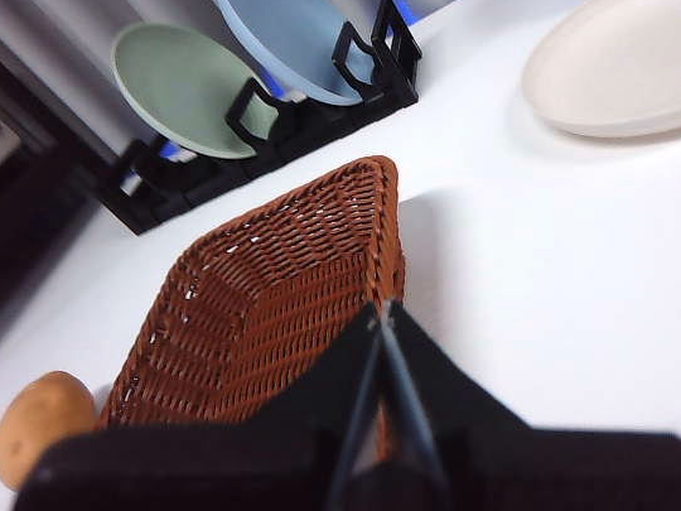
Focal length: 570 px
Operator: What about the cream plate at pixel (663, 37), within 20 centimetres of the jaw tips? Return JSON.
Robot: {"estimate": false}
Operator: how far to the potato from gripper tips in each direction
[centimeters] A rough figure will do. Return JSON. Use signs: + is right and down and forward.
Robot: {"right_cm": -23, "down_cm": 21, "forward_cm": 20}
